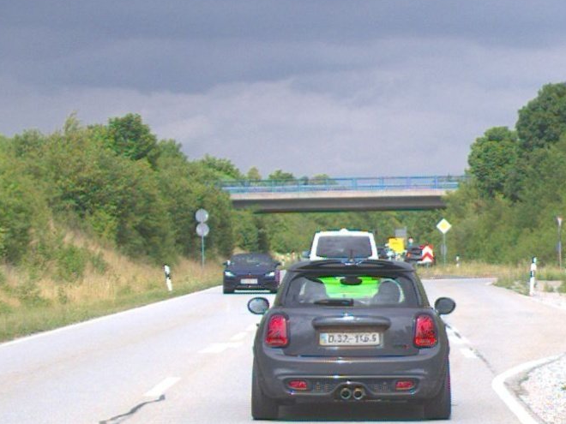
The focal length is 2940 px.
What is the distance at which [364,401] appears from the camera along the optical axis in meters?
24.3

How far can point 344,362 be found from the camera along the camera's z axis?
24.2 meters

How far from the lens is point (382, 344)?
24.4 meters

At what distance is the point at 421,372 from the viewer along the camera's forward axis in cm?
2417
